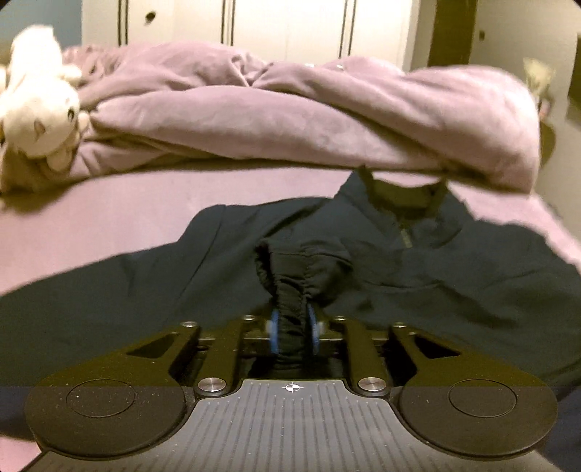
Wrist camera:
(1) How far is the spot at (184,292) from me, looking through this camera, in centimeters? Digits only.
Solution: 19
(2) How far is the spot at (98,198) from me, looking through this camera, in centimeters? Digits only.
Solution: 35
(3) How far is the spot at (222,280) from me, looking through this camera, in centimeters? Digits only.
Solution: 21
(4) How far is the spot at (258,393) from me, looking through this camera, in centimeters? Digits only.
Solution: 6
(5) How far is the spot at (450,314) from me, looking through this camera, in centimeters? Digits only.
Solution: 18
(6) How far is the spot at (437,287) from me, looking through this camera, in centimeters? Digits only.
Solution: 20
